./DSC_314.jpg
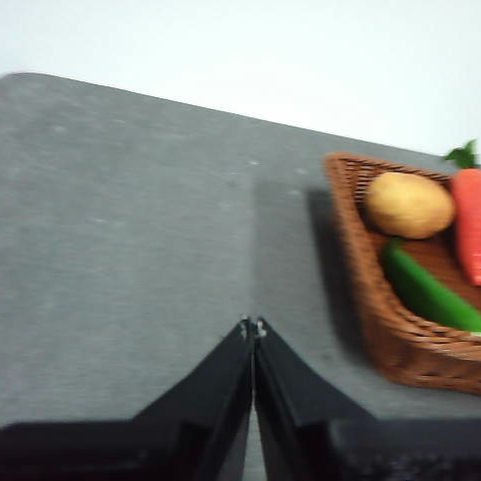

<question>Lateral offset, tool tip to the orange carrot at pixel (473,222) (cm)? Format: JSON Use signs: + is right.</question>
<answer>{"right_cm": 21.0}</answer>
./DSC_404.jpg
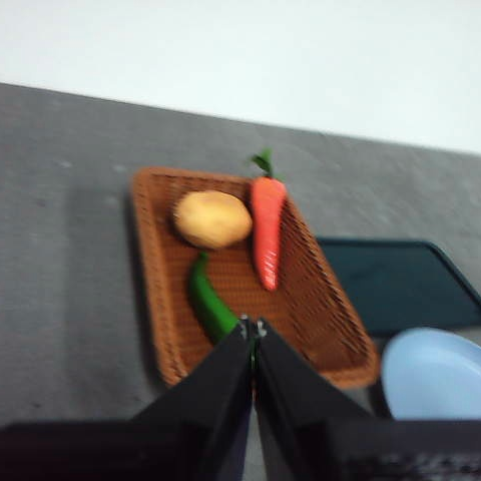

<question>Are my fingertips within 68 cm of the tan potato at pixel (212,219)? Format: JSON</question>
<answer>{"estimate": true}</answer>
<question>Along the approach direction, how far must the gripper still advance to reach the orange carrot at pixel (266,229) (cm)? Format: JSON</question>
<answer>{"estimate_cm": 36.8}</answer>
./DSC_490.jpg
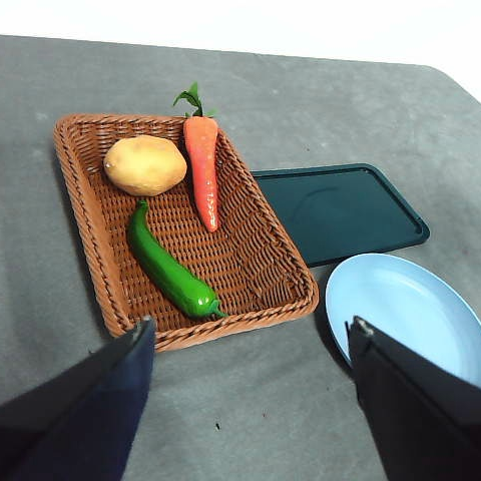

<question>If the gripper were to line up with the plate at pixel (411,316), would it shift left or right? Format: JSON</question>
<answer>{"estimate": "right"}</answer>
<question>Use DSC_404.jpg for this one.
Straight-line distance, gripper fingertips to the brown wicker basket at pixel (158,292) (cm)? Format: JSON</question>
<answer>{"estimate_cm": 26.0}</answer>
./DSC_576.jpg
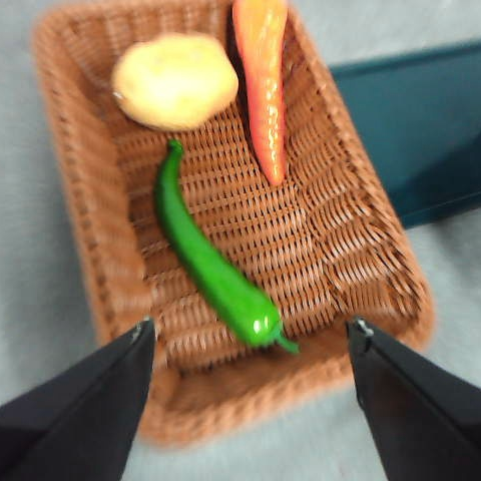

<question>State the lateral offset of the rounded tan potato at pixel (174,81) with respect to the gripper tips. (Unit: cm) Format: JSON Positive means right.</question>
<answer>{"right_cm": -5.2}</answer>
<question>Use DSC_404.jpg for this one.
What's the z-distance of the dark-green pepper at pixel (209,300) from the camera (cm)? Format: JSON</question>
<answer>{"estimate_cm": 42.3}</answer>
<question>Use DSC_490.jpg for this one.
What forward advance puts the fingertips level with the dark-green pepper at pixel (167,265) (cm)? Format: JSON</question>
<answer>{"estimate_cm": 26.6}</answer>
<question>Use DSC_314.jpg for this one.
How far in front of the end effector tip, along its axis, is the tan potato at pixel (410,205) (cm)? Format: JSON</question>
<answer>{"estimate_cm": 29.0}</answer>
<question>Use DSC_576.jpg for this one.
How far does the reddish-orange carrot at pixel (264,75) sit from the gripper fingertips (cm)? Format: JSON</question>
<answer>{"estimate_cm": 24.8}</answer>
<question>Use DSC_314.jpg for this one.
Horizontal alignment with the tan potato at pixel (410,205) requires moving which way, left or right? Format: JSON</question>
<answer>{"estimate": "right"}</answer>
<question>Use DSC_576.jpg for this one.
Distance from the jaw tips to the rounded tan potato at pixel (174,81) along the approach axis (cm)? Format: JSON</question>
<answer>{"estimate_cm": 20.5}</answer>
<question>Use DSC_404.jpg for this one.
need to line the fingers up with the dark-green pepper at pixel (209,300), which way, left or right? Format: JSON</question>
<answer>{"estimate": "left"}</answer>
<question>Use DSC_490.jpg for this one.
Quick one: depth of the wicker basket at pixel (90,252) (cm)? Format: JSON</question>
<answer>{"estimate_cm": 37.6}</answer>
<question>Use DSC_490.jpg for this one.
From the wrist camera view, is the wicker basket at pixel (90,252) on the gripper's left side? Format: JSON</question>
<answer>{"estimate": true}</answer>
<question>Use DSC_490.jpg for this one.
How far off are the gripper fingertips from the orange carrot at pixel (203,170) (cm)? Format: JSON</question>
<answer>{"estimate_cm": 39.1}</answer>
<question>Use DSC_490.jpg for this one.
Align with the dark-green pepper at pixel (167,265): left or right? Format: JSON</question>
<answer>{"estimate": "left"}</answer>
